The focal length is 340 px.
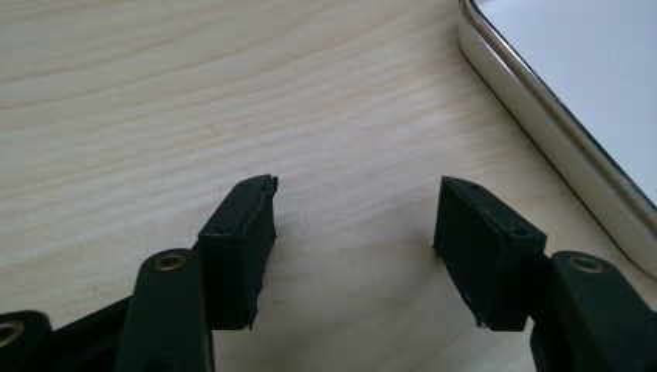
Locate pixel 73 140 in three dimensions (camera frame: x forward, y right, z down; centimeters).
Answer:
(12.2, -9.3, -1.7)

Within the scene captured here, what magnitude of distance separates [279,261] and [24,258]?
79 millimetres

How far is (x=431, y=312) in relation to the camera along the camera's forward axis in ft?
0.335

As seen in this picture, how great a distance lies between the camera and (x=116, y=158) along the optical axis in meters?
0.120

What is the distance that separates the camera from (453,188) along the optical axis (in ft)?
0.280

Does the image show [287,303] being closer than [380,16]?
Yes

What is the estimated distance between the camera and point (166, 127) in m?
0.126

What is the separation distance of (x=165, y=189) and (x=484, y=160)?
117 mm

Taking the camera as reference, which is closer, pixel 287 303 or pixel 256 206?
pixel 256 206

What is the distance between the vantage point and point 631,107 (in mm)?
136

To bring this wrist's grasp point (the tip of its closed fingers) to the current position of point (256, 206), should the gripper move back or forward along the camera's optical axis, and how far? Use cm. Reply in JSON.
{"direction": "back", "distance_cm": 3.4}

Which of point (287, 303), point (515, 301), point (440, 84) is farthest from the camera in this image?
point (440, 84)

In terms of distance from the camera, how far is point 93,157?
4.70 inches

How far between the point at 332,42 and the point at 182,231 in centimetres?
10.2

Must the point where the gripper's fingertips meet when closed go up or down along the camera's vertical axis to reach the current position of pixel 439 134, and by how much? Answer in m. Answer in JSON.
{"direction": "up", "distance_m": 0.027}

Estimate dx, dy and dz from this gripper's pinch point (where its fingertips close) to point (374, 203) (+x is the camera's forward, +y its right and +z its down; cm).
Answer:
(0.5, 0.6, 0.0)

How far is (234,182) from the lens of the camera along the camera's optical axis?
0.118 metres

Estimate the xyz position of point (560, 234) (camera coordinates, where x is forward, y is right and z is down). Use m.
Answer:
(0.115, 0.081, 0.017)

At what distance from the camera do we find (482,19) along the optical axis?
0.421 feet

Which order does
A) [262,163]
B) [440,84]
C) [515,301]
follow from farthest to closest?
[440,84], [262,163], [515,301]

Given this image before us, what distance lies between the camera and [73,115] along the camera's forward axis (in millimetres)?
127

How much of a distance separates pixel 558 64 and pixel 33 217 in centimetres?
21.0

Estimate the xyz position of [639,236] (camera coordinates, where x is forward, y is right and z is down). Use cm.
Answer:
(10.3, 9.6, 1.6)

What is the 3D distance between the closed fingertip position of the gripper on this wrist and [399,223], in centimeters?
1.5

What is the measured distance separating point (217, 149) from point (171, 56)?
0.052 meters

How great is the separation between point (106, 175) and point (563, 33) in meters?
0.200
